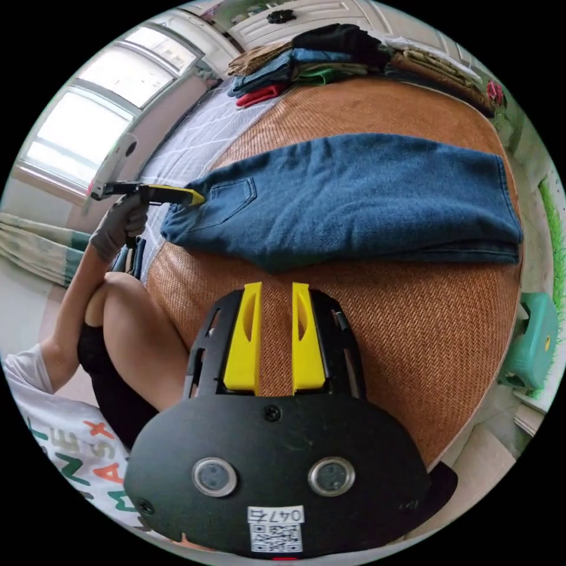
From the camera's point of view, which is nearer: the point at (267, 392) or the point at (242, 256)?
Answer:
point at (267, 392)
Please compare the point at (285, 273) and the point at (206, 275) and say which is nearer to the camera.
Answer:
point at (285, 273)
the camera and the point at (206, 204) more than 5.2 inches apart?
Answer:
yes
Quick one: depth of the point at (168, 219)? Answer in inches.
Answer:
11.4
